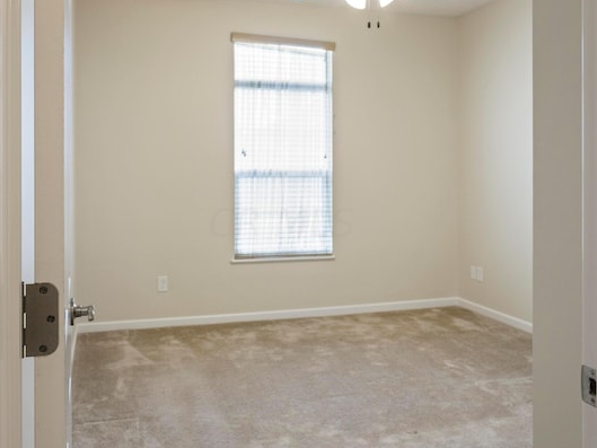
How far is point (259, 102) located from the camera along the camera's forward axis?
4746mm

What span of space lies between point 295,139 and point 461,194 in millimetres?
1677

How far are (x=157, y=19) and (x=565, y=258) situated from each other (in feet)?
12.4

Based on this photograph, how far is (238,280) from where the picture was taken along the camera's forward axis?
4.78 m

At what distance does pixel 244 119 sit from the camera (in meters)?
4.72

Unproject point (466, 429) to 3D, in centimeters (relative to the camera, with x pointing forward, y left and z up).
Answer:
(270, -79, -96)

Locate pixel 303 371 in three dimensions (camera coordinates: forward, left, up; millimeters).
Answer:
(3532, -27, -913)

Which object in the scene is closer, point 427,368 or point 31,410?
point 31,410

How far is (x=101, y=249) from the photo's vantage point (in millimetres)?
4409

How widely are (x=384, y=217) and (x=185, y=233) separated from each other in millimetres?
1787

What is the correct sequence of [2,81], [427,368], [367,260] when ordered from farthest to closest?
1. [367,260]
2. [427,368]
3. [2,81]

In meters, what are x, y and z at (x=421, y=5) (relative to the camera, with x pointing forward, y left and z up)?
(4.91, -1.05, 1.87)

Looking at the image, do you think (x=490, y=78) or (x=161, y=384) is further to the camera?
(x=490, y=78)

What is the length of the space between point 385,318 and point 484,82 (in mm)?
2200

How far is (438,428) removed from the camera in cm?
271

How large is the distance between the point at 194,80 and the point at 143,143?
2.16ft

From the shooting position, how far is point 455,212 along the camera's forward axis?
17.8 feet

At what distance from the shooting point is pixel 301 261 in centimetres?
495

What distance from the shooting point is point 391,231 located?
17.1 feet

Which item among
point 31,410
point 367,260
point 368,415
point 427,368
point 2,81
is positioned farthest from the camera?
point 367,260

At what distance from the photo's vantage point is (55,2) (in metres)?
0.69

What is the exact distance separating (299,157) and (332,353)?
1770 mm

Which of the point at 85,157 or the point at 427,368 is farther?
the point at 85,157
